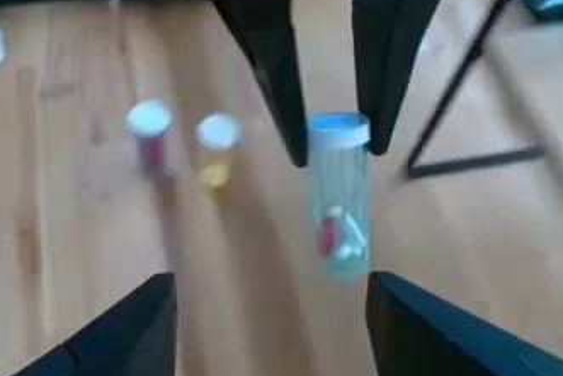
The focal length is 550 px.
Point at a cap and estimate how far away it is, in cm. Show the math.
Location: (337, 128)
Edges: (310, 131), (368, 131)
Size in the image = 368 - 310 = 58 px
Physical size ≈ 2.0 cm
Depth = focal length · physical size / size in the image = 550 · 2.0 / 58 = 19.0 cm
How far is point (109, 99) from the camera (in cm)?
47.5
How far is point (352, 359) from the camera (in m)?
0.370
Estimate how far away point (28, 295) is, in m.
0.379
